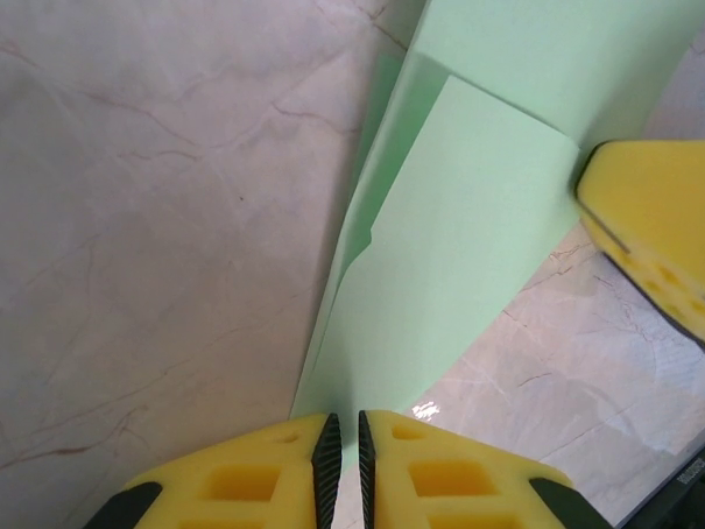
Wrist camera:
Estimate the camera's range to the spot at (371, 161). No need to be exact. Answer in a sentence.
From where the picture was taken, the spot at (371, 161) is about 8 cm away.

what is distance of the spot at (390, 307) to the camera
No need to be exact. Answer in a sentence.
The estimated depth of the spot at (390, 307) from the camera is 9 cm.

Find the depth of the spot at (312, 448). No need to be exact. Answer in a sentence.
The distance between the lens and the spot at (312, 448) is 7 cm.

